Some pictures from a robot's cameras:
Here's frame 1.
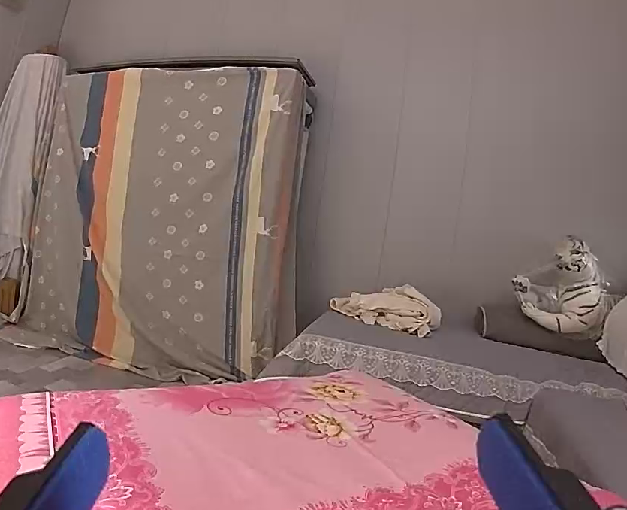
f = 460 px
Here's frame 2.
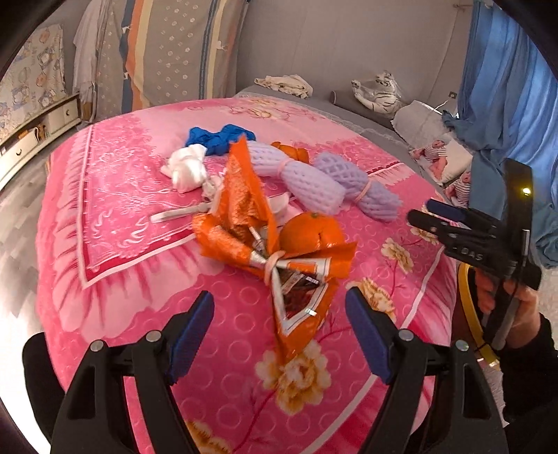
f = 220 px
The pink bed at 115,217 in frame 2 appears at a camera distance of 0.5 feet.
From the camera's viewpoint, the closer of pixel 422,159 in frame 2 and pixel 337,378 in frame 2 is pixel 337,378 in frame 2.
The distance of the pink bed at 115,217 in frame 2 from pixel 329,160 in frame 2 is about 0.8 feet.
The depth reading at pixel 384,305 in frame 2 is 0.5 feet.
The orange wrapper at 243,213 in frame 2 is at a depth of 0.5 feet.
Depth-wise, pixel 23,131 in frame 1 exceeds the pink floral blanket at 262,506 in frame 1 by 6.7 feet.
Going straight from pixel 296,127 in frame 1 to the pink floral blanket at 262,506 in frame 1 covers 6.7 feet.
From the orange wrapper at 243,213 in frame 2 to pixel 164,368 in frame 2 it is 0.3 feet.
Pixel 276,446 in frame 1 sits 2.0 feet from the camera.
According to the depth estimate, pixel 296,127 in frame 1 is 7.5 feet from the camera.
